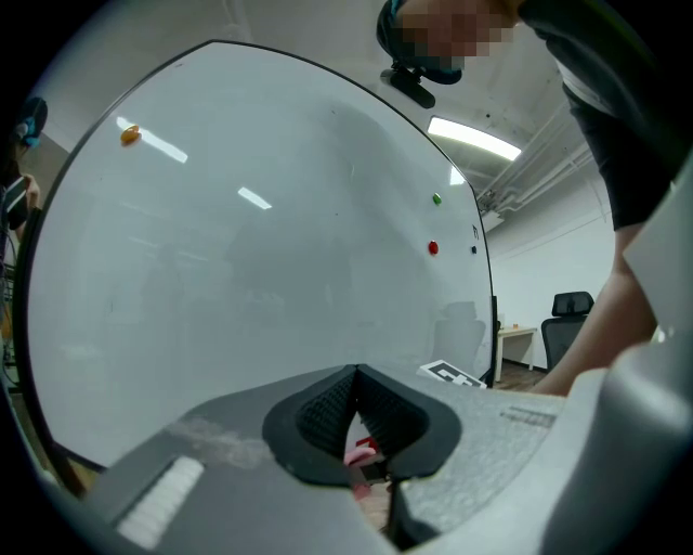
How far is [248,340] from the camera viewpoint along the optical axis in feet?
0.468

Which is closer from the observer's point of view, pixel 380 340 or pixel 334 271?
pixel 334 271

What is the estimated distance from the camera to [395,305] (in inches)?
9.91

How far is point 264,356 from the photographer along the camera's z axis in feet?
0.487

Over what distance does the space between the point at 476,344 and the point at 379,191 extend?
541 mm

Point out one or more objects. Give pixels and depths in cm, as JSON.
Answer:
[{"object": "board", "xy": [270, 248], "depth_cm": 16.5}]

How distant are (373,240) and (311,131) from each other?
0.209m

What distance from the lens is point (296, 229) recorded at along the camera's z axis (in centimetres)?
18.3

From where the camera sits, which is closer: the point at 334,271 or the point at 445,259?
the point at 334,271

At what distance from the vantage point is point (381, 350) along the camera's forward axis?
22.6 cm

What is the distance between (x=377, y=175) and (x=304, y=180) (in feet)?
0.491

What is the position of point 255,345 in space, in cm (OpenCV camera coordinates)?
(-9.6, 6.5, 14.5)

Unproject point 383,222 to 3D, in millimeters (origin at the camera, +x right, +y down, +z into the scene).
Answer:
(56, -96, 261)

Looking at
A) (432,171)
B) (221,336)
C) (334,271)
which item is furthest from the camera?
(432,171)

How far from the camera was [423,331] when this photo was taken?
0.929ft

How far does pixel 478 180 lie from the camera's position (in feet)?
7.176

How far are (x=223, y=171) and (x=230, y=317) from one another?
16.4 centimetres

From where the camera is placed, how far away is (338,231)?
21.3 centimetres
